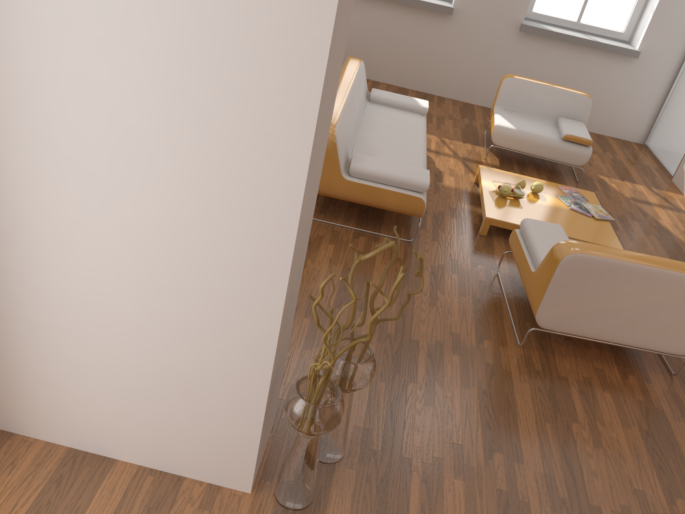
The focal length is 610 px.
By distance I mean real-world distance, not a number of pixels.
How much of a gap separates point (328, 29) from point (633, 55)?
254 inches

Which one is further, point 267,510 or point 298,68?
point 267,510

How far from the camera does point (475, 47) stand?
6973 millimetres

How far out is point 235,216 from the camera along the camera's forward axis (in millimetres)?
1660

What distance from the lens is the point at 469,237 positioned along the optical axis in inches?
170

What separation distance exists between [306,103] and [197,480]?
1497mm

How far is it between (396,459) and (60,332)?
1.39 meters

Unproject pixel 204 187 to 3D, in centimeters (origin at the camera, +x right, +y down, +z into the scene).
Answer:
(-37, -19, 163)

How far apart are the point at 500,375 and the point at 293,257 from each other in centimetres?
176

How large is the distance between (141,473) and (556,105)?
520 centimetres

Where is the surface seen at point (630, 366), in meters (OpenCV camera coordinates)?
(1.60, 0.61, 3.38)

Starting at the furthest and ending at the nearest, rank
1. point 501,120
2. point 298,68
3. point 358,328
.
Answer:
point 501,120 > point 358,328 > point 298,68

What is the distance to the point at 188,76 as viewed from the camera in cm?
148

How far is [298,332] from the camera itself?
10.1ft

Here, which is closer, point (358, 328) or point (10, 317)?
point (10, 317)

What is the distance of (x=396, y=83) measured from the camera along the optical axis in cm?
731

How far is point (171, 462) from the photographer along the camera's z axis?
7.29 feet

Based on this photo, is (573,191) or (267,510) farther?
(573,191)

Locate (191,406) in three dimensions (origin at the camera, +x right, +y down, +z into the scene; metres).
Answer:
(-0.51, 0.51, 2.06)

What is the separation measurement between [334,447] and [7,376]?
1213 mm

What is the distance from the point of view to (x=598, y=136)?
7158 millimetres

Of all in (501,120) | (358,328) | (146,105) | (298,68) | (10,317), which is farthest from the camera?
(501,120)

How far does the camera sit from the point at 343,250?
3840 mm
